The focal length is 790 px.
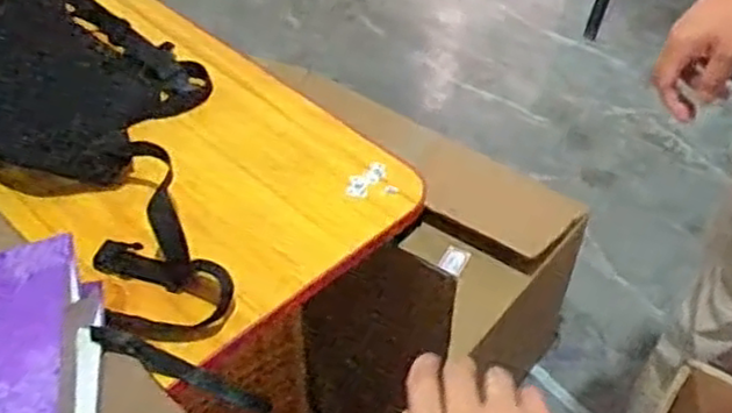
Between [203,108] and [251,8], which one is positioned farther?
[251,8]

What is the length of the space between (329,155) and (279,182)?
60 millimetres

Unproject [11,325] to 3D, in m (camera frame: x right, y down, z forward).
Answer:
(-0.247, 0.084, 0.559)

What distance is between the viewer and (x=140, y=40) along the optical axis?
0.910 metres

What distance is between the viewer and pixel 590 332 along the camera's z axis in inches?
53.03

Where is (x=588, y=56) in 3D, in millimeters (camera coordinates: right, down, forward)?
(562, -371, 2011)

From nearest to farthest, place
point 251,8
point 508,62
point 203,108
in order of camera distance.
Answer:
point 203,108, point 251,8, point 508,62

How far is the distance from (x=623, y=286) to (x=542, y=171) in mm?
338

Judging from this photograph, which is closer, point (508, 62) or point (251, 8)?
point (251, 8)

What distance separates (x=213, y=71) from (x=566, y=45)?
1.520m

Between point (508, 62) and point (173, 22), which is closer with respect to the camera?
point (173, 22)

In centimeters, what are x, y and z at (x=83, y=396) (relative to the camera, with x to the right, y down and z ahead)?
(-20.3, 13.8, 57.1)

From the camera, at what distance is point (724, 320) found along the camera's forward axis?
31.65 inches

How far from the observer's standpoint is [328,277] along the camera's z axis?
28.09 inches

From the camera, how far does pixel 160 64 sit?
2.888ft

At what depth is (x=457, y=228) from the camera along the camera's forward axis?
44.84 inches

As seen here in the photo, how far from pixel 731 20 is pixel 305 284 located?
445mm

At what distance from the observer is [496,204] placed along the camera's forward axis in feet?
4.642

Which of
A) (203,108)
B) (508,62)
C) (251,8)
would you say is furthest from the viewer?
(508,62)

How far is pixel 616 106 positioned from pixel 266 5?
867mm

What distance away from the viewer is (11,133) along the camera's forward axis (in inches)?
34.27

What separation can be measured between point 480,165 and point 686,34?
701 millimetres

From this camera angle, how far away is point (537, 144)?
181.7cm
